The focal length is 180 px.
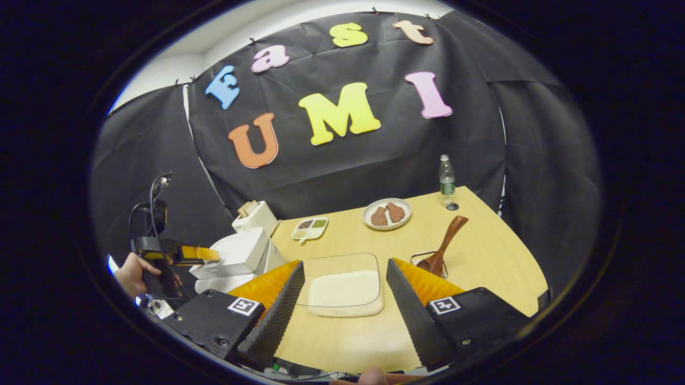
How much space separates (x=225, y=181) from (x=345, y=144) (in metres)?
0.734

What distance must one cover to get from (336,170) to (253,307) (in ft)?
2.747

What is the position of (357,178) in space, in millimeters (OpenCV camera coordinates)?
(71, -98, 872)

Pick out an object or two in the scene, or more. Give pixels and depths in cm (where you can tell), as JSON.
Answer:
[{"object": "chopstick holder", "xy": [423, 257]}, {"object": "counter", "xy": [481, 257], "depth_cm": 33.4}, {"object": "glass rice dish", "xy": [344, 285]}]

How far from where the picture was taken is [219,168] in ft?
2.606

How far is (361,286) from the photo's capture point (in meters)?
0.387

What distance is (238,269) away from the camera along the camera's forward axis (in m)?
0.324

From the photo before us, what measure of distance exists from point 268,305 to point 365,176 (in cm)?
82.6

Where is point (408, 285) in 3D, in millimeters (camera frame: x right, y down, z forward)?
(42, 66, 92)

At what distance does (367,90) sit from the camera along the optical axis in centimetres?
70.7

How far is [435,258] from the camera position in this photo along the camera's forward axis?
1.007 feet

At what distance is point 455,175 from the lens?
2.590 feet

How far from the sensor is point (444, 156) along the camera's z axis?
54.7 centimetres

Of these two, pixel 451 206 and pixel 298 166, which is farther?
pixel 298 166

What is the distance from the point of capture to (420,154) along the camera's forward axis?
781mm

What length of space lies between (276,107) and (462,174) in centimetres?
109.8

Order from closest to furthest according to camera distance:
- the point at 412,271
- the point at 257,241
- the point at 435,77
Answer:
the point at 412,271 < the point at 257,241 < the point at 435,77

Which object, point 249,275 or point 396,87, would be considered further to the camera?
point 396,87
